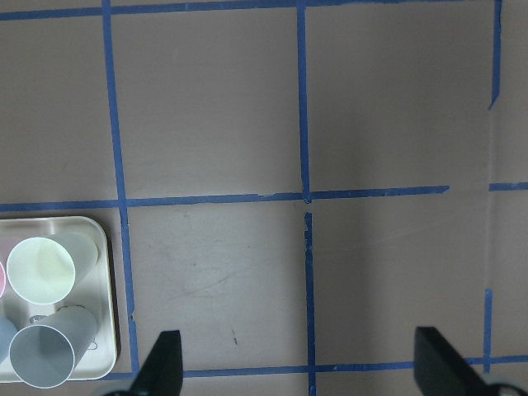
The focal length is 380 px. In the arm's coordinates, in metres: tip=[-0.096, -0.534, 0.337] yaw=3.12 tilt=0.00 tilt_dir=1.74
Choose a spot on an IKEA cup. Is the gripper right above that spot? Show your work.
IKEA cup: pixel (48, 348)
Spot straight below the gripper: (275, 215)
Gap right in the image ≈ -0.280 m
Gap up in the image ≈ -0.152 m
Image right, in the arm's axes = (cos(yaw), sin(yaw)) = (cos(3.12), sin(3.12)) = (-1.000, 0.022)
Image up, in the arm's axes = (-sin(yaw), cos(yaw)) = (-0.022, -1.000)
Move = gap right · image right + gap up · image up = -0.280 · (-1.000, 0.022) + (-0.152) · (-0.022, -1.000) = (0.283, 0.146) m
Goal = tip + move = (-0.096, -0.534) + (0.283, 0.146) = (0.187, -0.388) m
Distance to move = √(0.283² + 0.146²) = 0.318 m
Lined up (within 0.02 m)? 0.318 ≥ 0.02, so no
